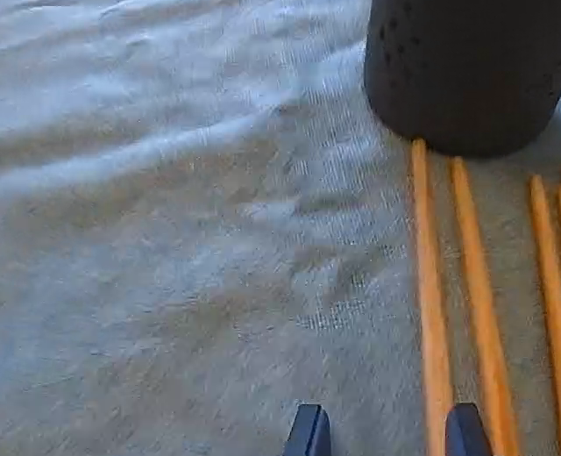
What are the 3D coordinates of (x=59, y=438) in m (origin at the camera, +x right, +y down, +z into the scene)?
(-0.064, 0.056, 0.133)

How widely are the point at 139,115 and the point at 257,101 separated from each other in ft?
0.15

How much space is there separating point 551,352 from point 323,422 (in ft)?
0.23

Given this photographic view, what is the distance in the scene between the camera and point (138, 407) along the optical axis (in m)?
0.14

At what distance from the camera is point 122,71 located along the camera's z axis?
22.5 centimetres

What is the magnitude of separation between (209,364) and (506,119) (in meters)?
0.12

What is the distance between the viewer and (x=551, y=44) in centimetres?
14.0

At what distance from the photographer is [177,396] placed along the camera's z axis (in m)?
0.14

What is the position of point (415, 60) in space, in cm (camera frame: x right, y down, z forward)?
(4.1, -5.4, 16.1)

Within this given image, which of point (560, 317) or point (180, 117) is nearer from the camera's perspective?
point (560, 317)

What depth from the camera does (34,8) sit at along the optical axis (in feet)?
0.91

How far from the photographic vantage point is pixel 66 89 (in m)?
0.22

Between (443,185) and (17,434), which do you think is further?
(443,185)

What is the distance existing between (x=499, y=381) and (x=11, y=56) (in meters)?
0.27

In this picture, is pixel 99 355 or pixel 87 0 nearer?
pixel 99 355

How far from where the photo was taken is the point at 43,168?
19.5cm

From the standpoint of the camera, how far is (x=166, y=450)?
0.13 metres

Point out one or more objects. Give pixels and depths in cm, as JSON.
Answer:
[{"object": "cloth", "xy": [86, 154], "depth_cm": 19.6}]
